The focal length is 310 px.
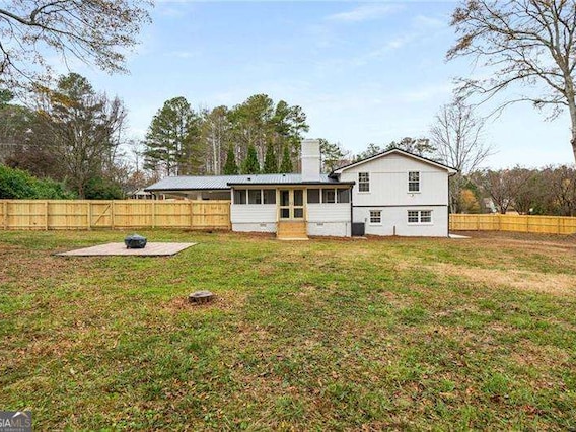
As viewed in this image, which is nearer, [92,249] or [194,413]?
[194,413]

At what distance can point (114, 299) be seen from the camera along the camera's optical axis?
5238mm

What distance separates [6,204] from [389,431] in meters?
20.8

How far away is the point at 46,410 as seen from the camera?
8.46 feet

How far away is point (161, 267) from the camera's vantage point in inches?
299

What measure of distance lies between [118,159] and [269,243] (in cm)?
2808

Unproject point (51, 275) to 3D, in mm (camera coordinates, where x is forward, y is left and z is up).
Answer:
(6665, 4997, -1253)

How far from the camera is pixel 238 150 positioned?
36290mm

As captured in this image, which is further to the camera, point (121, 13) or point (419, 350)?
point (121, 13)

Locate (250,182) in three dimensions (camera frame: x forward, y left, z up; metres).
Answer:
(18.13, 2.13, 1.98)

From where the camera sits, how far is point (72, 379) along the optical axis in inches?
119

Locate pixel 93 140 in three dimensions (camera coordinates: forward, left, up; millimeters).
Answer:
(26061, 16057, 6260)

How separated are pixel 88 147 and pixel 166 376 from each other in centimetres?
2867

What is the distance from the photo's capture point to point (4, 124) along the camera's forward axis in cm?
2777

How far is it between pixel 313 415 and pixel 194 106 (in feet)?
122

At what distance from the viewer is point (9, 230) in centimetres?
1592

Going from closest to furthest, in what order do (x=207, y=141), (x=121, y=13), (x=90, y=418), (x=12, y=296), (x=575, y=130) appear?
(x=90, y=418), (x=12, y=296), (x=121, y=13), (x=575, y=130), (x=207, y=141)

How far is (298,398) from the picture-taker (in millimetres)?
2794

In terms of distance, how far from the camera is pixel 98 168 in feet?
93.6

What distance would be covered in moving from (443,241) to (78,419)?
52.7 feet

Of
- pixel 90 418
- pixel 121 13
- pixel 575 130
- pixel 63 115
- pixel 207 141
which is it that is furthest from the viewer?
pixel 207 141

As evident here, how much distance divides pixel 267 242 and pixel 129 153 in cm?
2612
